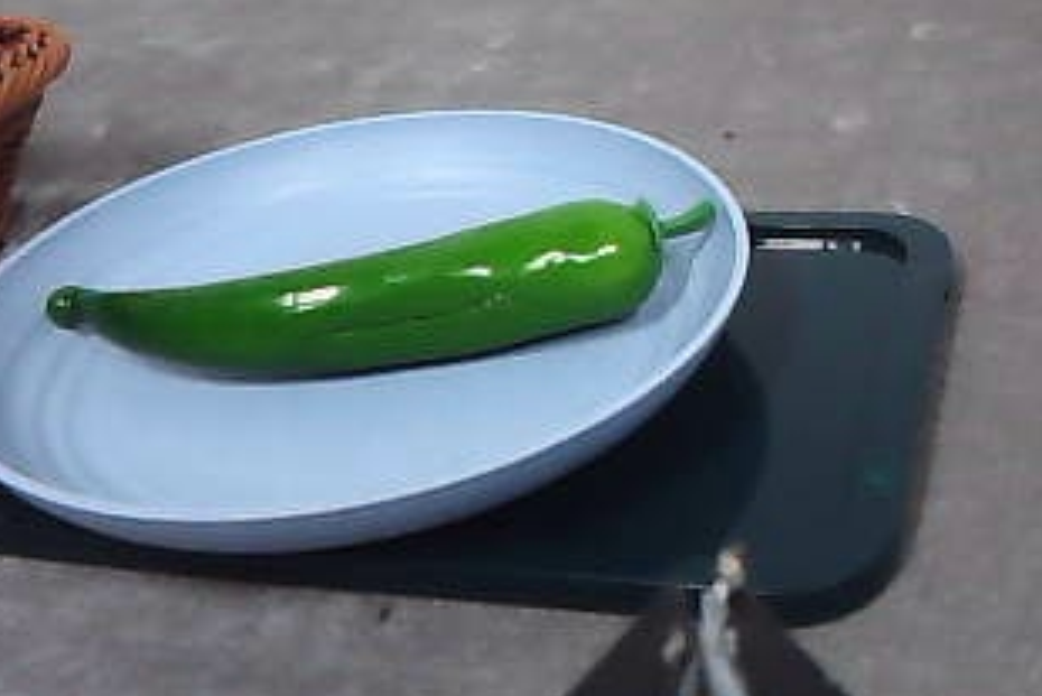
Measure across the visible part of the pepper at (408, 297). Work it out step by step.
Physical size ≈ 13.6 cm
Opposite edges: (126, 345), (663, 255)
Size in pixels = √((663 - 126)² + (345 - 255)²) = 544 px
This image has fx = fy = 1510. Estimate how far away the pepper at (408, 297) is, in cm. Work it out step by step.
Depth = focal length · physical size / size in pixels = 1510 · 13.6 / 544 = 37.8 cm
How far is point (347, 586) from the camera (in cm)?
32.9
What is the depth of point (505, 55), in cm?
58.1
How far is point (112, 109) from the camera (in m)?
0.57
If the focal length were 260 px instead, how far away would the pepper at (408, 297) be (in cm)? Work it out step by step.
Depth = focal length · physical size / size in pixels = 260 · 13.6 / 544 = 6.5 cm
